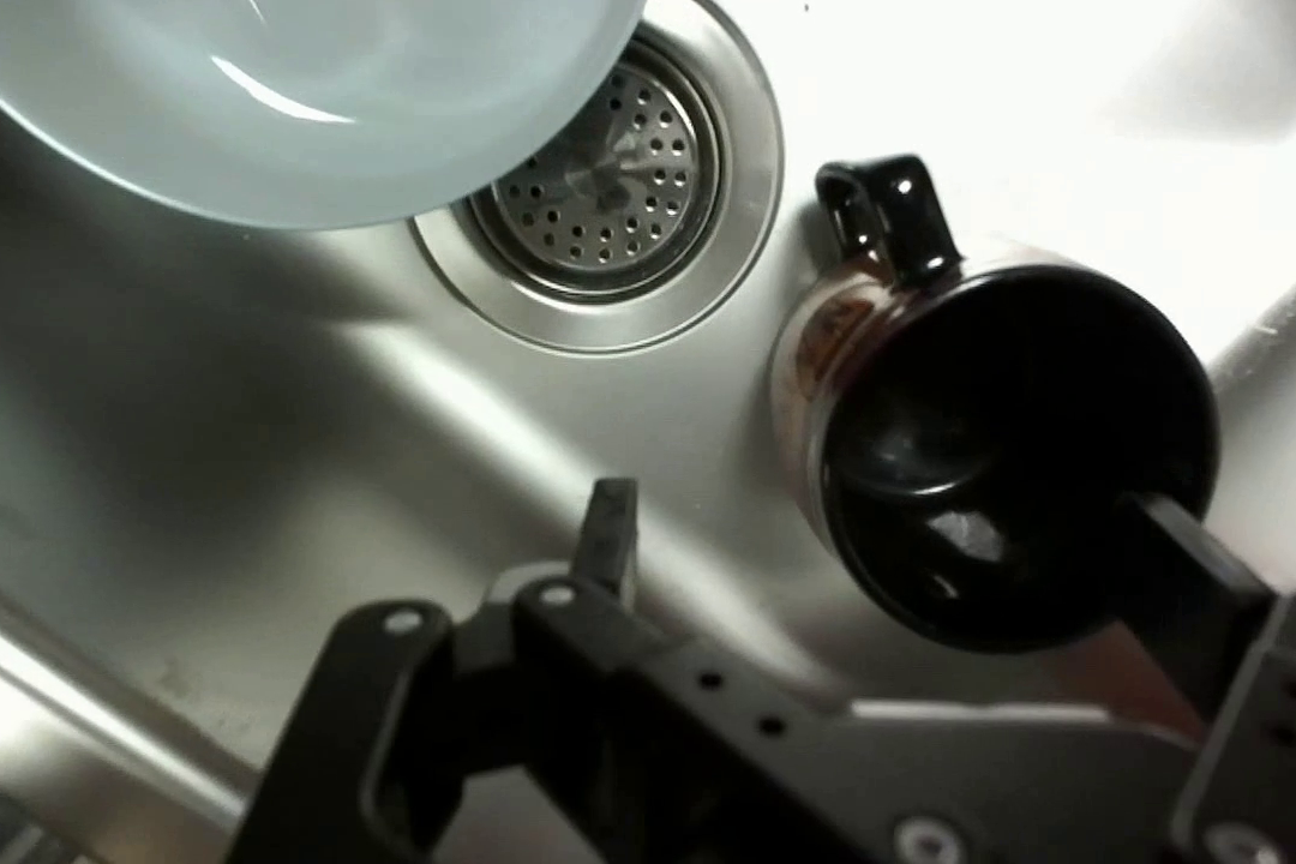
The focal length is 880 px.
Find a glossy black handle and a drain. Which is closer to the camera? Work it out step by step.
Glossy black handle: pixel (877, 196), depth ≈ 20.2 cm
Drain: pixel (594, 214), depth ≈ 28.2 cm
Depths: 20.2 < 28.2
Answer: glossy black handle
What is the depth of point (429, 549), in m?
0.306
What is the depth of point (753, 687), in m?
0.092
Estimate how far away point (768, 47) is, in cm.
27.0
